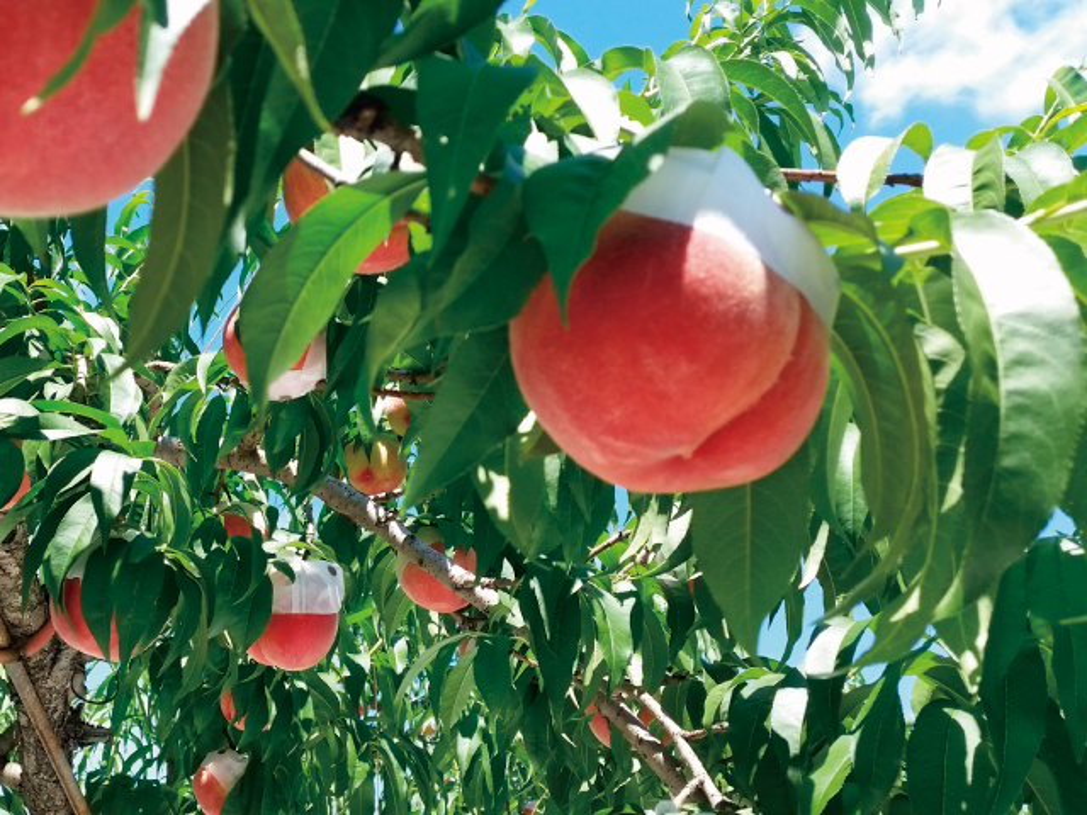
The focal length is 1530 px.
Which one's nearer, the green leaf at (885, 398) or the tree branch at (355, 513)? The green leaf.
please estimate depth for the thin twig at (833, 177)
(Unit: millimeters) 601 mm.
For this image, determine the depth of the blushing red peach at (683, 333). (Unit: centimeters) 42.3 cm.
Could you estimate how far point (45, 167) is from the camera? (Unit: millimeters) 387 mm.
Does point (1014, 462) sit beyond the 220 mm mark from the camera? Yep.
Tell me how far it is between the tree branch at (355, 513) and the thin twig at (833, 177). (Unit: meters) 0.687 m.
